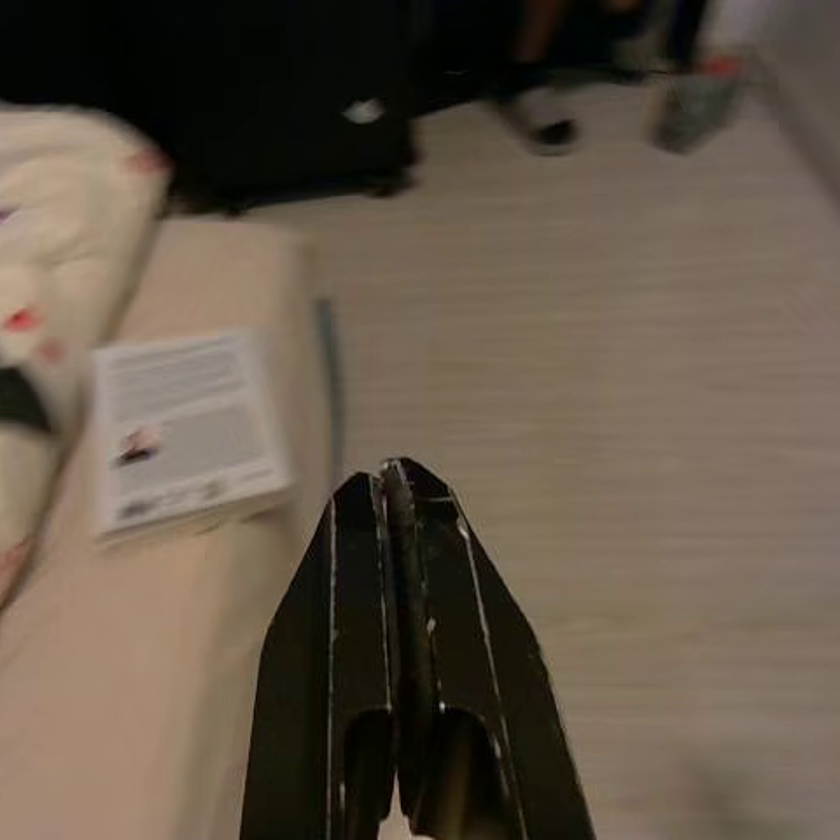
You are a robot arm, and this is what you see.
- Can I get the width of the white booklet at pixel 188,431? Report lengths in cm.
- 14.4 cm.
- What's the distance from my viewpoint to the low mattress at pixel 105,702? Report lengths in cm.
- 43.5 cm.
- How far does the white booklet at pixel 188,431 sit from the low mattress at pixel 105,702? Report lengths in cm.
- 21.5 cm.
